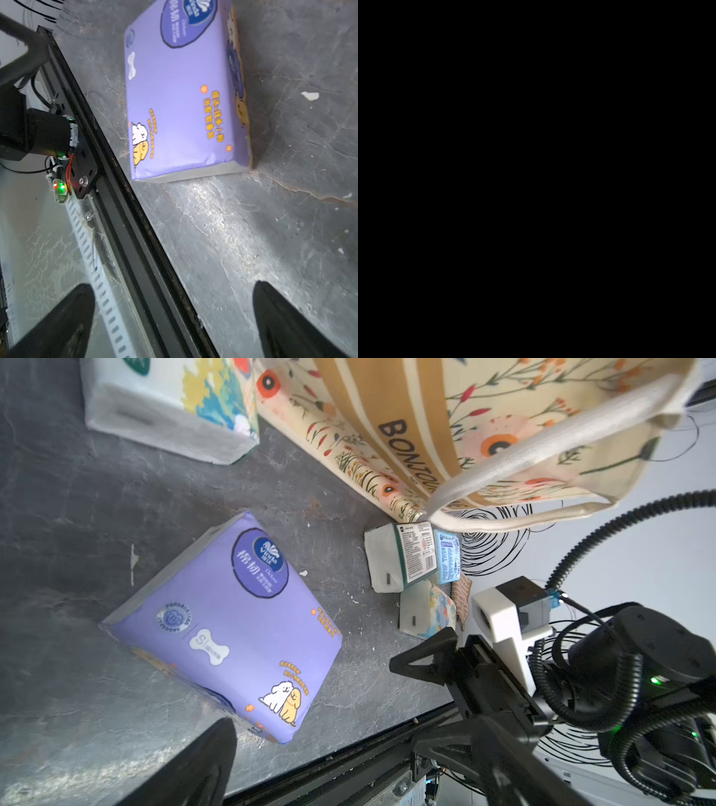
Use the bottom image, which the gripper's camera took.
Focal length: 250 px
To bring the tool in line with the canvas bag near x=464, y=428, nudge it right.
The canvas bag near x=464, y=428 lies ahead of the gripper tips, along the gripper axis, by 17.6 cm.
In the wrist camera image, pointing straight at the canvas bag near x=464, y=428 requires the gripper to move up.
